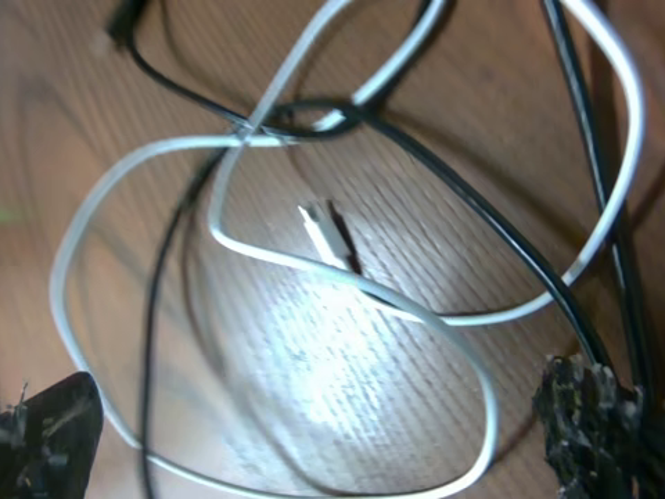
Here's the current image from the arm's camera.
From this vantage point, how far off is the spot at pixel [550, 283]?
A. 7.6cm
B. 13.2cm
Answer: B.
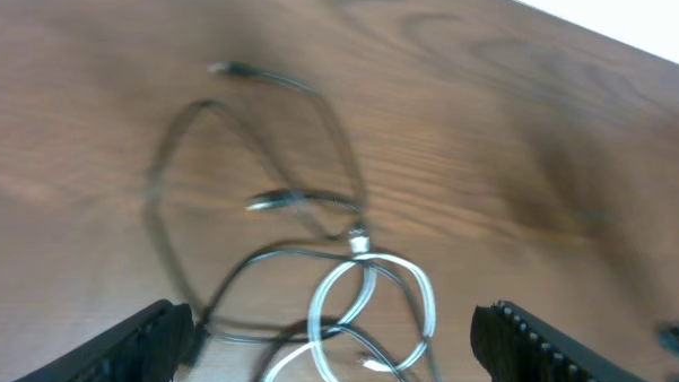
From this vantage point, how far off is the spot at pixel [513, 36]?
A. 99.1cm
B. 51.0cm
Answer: B.
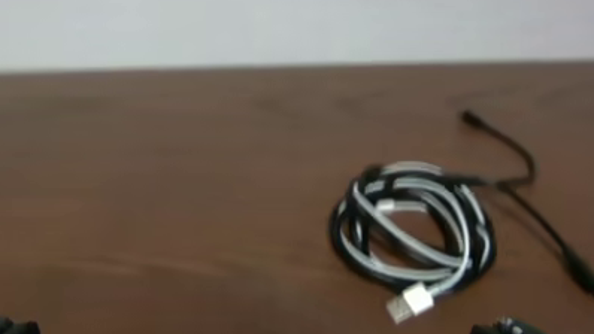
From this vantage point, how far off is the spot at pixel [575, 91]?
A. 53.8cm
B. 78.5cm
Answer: A.
